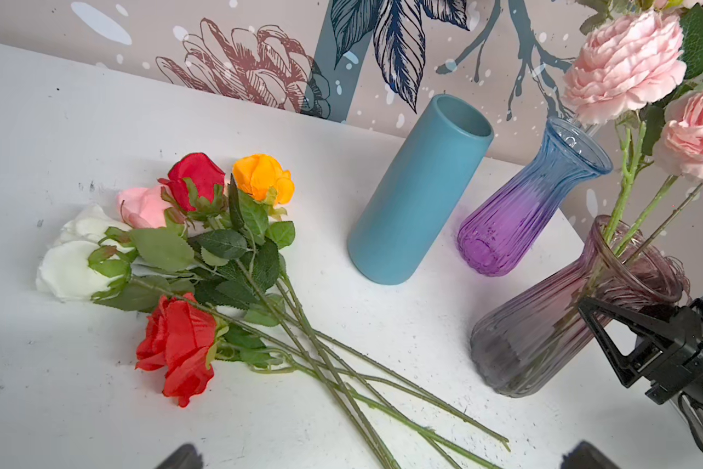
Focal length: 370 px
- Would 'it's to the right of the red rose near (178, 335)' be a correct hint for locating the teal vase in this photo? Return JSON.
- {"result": "yes"}
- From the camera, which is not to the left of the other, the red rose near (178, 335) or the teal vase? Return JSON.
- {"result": "the teal vase"}
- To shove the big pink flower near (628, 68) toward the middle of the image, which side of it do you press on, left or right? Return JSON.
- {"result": "right"}
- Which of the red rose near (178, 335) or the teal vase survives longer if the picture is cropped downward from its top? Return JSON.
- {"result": "the red rose"}
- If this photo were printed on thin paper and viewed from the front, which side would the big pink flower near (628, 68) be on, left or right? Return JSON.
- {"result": "right"}
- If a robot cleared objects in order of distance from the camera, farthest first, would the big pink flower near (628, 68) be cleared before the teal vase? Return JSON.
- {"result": "no"}
